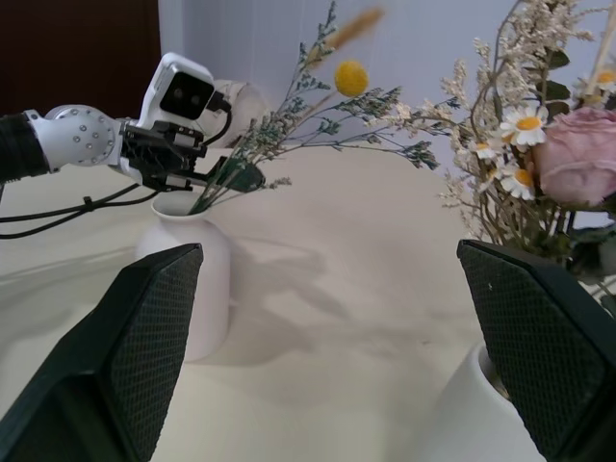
how far apart the point at (x=377, y=323) and the point at (x=153, y=444)
Answer in inches. Leave out the unit.
Answer: 14.5
What depth does the camera see the point at (x=129, y=349) at, in inches? Leave out the unit.
Answer: 2.4
Let me know whether the point at (x=567, y=428) is farther from the camera than 1 inch.
Answer: yes
What distance is the point at (x=377, y=323) from the camera at, in inches? Leave out the unit.
Answer: 16.3
As seen in the photo, which lies farther from the camera: the point at (x=153, y=444) or the point at (x=39, y=146)?
Answer: point at (x=39, y=146)
